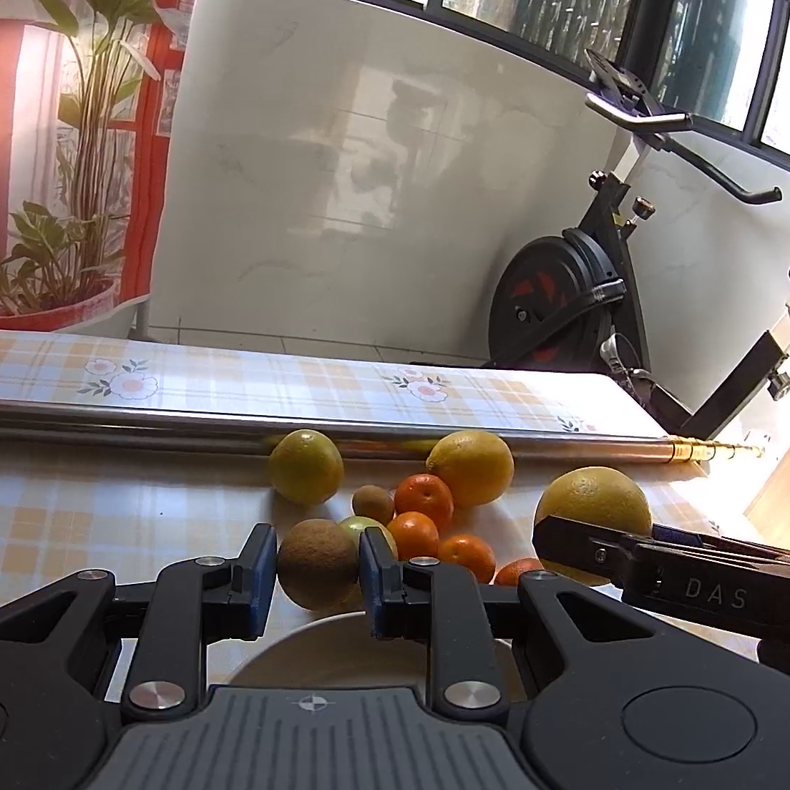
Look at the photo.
<question>Taking depth into account, what's the distance between the small kiwi at (x=373, y=501) and the long steel pole at (x=182, y=421)?</question>
<answer>13.5 centimetres</answer>
<question>I'm curious how wide the greenish citrus at (x=307, y=466) is.</question>
<answer>4.7 centimetres</answer>
<question>Between the brown kiwi at (x=318, y=562) and the exercise bike at (x=575, y=300), which is at greater depth?</question>
<answer>the exercise bike</answer>
<question>Need to know the nearer one: the white plate at (x=325, y=650) or the small kiwi at (x=373, y=501).</question>
<answer>the white plate</answer>
